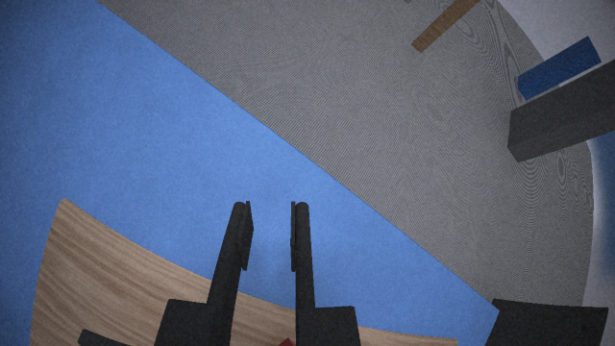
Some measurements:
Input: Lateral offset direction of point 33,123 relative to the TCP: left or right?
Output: Should be left.
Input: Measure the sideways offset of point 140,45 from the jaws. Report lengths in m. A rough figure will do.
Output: Roughly 0.16 metres left for point 140,45.
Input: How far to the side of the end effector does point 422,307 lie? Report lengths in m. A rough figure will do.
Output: 0.15 metres right to line up with point 422,307.
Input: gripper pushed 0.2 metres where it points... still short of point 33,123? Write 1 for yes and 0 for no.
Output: 0
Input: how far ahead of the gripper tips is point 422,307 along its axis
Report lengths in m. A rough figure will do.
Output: 0.04 metres.
